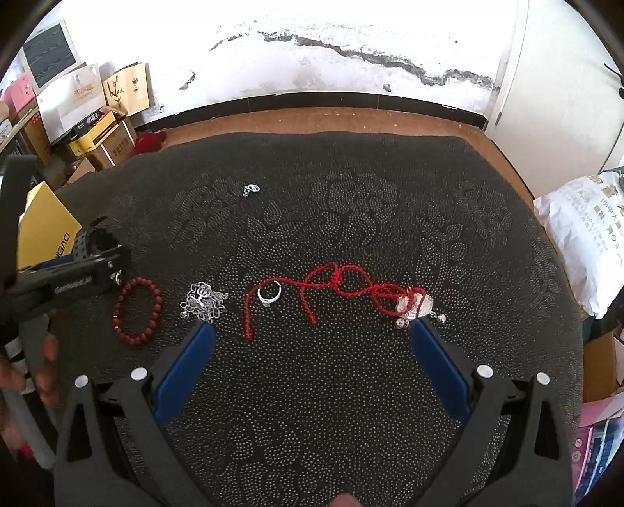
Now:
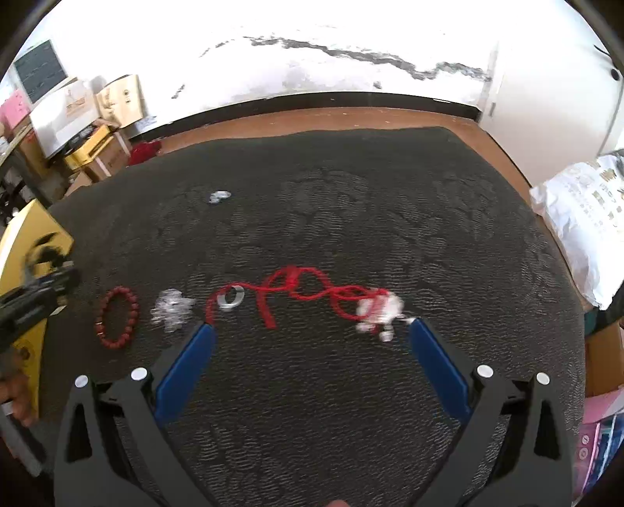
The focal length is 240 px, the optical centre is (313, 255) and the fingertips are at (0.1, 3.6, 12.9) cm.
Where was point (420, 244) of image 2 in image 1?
[445, 248]
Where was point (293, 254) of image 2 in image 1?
[329, 252]
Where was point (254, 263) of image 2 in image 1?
[291, 259]
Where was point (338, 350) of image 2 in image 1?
[377, 345]
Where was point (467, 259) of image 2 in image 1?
[485, 263]
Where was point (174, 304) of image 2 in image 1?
[204, 298]
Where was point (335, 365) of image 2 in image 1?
[374, 359]
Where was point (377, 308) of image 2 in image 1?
[412, 305]
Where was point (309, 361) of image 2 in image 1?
[350, 355]
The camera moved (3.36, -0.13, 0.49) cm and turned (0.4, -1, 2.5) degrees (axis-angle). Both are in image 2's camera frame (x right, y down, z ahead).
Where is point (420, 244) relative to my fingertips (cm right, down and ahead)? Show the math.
Match in image 1: (445, 248)
Lens distortion: too large to triangulate
Depth by eye ≈ 19.1 cm
Right of the camera ≈ 9.2 cm
Down from the camera ≈ -1.0 cm
Offset = (right, down, depth) - fingertips = (9.2, -1.0, 19.1) - (0.1, 3.6, 12.9) = (9.1, -4.6, 6.2) cm
Between the fingers? no
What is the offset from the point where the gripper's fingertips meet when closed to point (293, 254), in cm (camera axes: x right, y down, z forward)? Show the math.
Match in image 1: (329, 252)
Lens distortion: small
With the camera's turn undone = (329, 252) rotated by (-0.4, 1, -2.5) degrees = (333, 253)
Shift in x = 333 - 293 = 40 px
Pixels from centre = 333 - 313 = 20 px
Depth = (focal length * move right - pixels from centre * move ahead) / shift = (240 * 3.36 - 20 * 0.49) / 40 = (806.4 - 9.8) / 40 = 796.6 / 40 = 19.9 cm
Right of the camera = (x - centre x) * depth / focal length = (293 - 313) * 19.9 / 240 = -1.7 cm
Down from the camera = (y - centre y) * depth / focal length = (254 - 255) * 19.9 / 240 = -0.1 cm
Offset = (right, down, depth) - fingertips = (-1.7, -0.1, 19.9) - (0.1, 3.6, 12.9) = (-1.8, -3.7, 7.0) cm
Between the fingers? no
